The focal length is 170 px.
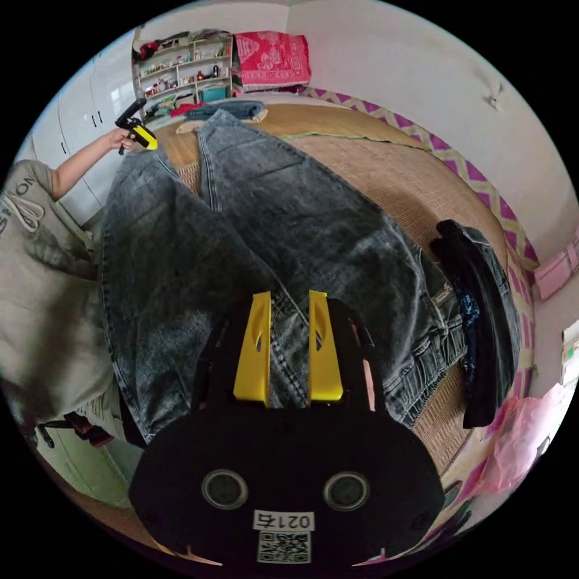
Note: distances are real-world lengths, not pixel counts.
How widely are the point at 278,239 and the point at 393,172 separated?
514mm

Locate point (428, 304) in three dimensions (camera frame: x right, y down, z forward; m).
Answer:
(0.182, 0.012, 0.191)

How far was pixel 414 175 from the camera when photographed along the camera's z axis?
45.7 cm

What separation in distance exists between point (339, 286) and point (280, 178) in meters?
0.262

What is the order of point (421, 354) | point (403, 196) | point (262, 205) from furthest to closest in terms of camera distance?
point (403, 196) → point (262, 205) → point (421, 354)

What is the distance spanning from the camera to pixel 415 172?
1.563ft

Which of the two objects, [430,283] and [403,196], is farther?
[403,196]

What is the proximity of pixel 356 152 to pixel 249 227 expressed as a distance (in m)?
0.508

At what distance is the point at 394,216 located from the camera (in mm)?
307

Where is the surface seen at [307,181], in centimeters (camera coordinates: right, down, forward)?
(2.9, -23.3, 30.9)

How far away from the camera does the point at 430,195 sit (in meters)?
0.411

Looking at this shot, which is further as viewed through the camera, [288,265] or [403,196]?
[403,196]

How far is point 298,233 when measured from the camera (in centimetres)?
24.2

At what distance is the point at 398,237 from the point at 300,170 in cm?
25.3

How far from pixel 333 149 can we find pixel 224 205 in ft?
1.391

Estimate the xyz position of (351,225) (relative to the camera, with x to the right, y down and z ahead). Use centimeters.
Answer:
(9.3, -11.2, 25.6)

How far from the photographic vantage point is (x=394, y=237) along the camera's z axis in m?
0.239

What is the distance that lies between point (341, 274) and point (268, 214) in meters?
0.147

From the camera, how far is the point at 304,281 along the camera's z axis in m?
0.204

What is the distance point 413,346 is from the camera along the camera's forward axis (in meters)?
0.171

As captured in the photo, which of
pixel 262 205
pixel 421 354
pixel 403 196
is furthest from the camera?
pixel 403 196

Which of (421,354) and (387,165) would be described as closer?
(421,354)

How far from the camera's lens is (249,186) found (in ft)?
0.932
